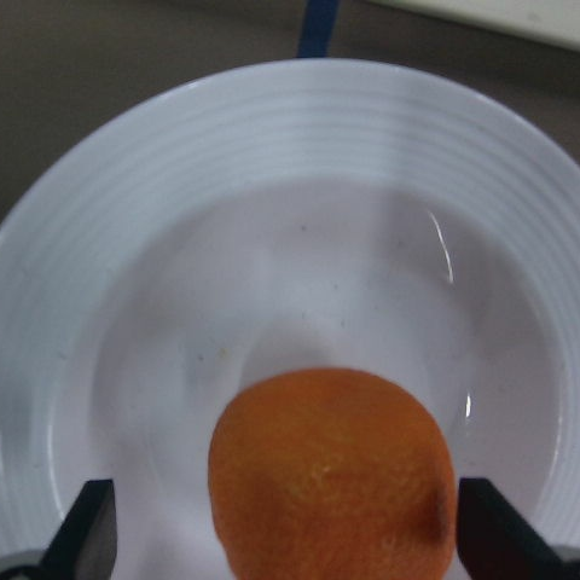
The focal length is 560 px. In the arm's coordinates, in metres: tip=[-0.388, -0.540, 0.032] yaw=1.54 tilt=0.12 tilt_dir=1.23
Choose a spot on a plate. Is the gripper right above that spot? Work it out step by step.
Plate: at (278, 216)
Spot straight below the gripper: (281, 493)
Gap right in the picture ≈ 0.003 m
Gap up in the picture ≈ 0.078 m
Picture right, in the arm's axes = (cos(yaw), sin(yaw)) = (cos(1.54), sin(1.54)) = (0.031, 1.000)
Picture up, in the arm's axes = (-sin(yaw), cos(yaw)) = (-1.000, 0.031)
Move = gap right * picture right + gap up * picture up = 0.003 * (0.031, 1.000) + 0.078 * (-1.000, 0.031) = (-0.078, 0.005) m
New position = tip + move = (-0.388, -0.540) + (-0.078, 0.005) = (-0.466, -0.535) m
Distance to move = sqrt((-0.078)^2 + 0.005^2) = 0.078 m
Lined up (within 0.02 m)? 0.078 >= 0.02, so no
